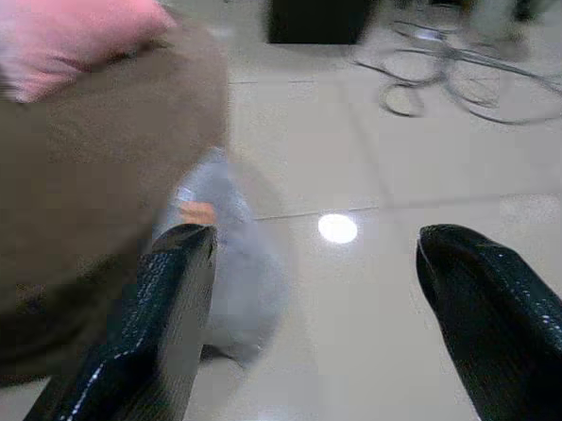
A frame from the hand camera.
Check whether the distance from the camera to the spot at pixel (165, 190) exceeds 50 inches. Write 1 for yes and 0 for no. Answer: 0
Please compare the spot at pixel (219, 412) and the spot at pixel (380, 201) and say which is nearer to the camera. Tell me briefly. Answer: I'd say the spot at pixel (219, 412).
distance from camera to the spot at pixel (145, 144)? Tell me briefly. Answer: Maybe 22.3 inches.
Of the spot at pixel (35, 284) and the spot at pixel (287, 202), which has the smaller depth? Tell me briefly. Answer: The spot at pixel (35, 284) sits closer.
please estimate depth for the spot at pixel (253, 273)
Tell me briefly. Answer: The depth is 24.2 inches.
What is the Euclidean distance between the spot at pixel (35, 284) and the spot at pixel (145, 144)? Tell me briefly. Answer: About 9.1 inches.
Estimate the true distance between the spot at pixel (253, 273) and the spot at pixel (380, 201). Tell me briefly. Answer: I get 21.3 inches.
